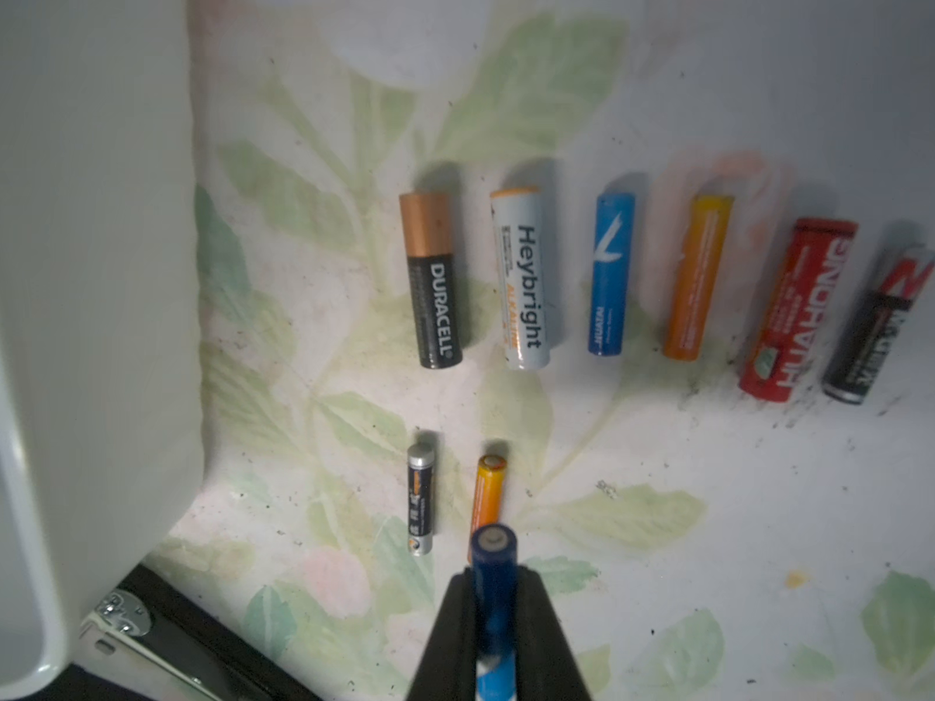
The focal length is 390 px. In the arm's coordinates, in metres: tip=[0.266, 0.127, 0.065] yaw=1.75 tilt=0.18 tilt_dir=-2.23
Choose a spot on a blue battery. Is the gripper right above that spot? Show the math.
Blue battery: pixel (492, 607)
Where the gripper would land: (500, 472)
Error right in the image ≈ 0.003 m
Error up in the image ≈ 0.005 m, after correcting for the viewing angle (in raw pixels, the point is below the landing spot)
Image right, in the arm's axes = (cos(yaw), sin(yaw)) = (cos(1.75), sin(1.75)) = (-0.178, 0.984)
Image up, in the arm's axes = (-sin(yaw), cos(yaw)) = (-0.984, -0.178)
Move = error right · image right + error up · image up = 0.003 · (-0.178, 0.984) + 0.005 · (-0.984, -0.178) = (-0.005, 0.002) m
Target = tip + move = (0.266, 0.127) + (-0.005, 0.002) = (0.261, 0.129) m
Length of the move = √((-0.005)² + 0.002²) = 0.005 m
Lined up (within 0.02 m)? 0.005 < 0.02, so yes
